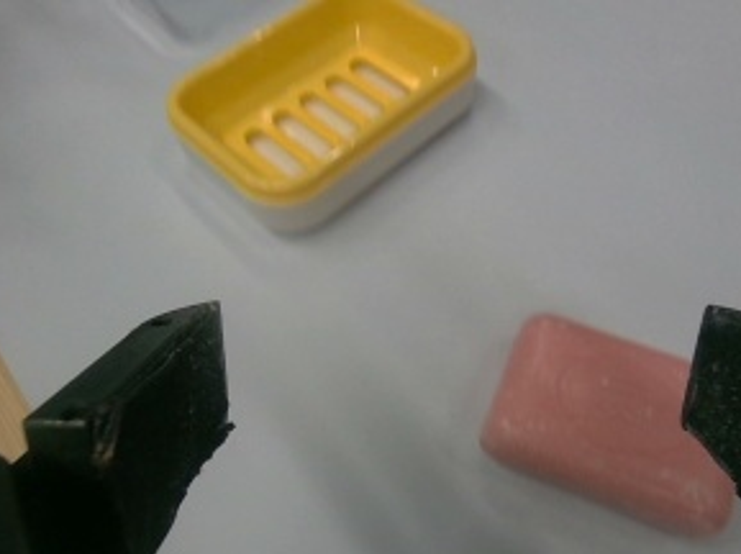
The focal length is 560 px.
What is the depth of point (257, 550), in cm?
19.1
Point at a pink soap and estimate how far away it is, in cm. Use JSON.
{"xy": [583, 429], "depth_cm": 17.6}
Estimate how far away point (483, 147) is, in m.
0.274
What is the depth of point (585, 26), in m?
0.315
